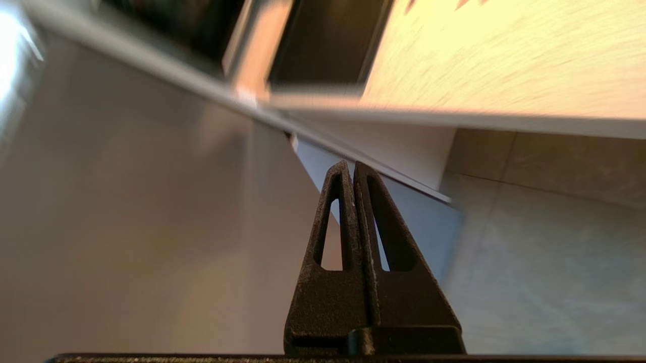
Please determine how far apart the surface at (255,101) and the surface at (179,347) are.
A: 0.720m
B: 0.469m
B
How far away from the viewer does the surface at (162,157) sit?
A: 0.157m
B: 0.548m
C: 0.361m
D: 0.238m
B
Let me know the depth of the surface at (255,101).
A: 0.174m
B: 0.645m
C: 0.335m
B
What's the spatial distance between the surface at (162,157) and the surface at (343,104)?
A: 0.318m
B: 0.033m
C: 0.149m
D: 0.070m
A
